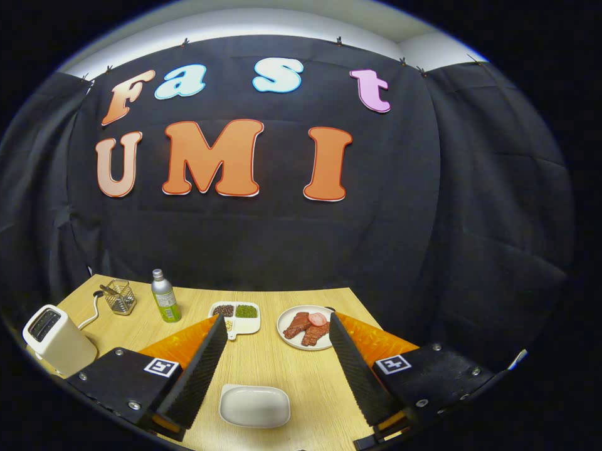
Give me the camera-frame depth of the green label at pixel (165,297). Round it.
17 inches from the camera.
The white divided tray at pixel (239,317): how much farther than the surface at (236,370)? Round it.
7 inches farther.
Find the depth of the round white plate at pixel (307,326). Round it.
The round white plate at pixel (307,326) sits about 20 inches away.
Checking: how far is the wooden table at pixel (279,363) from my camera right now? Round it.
It's roughly 15 inches from the lens.
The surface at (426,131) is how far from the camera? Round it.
Depth: 26 inches.
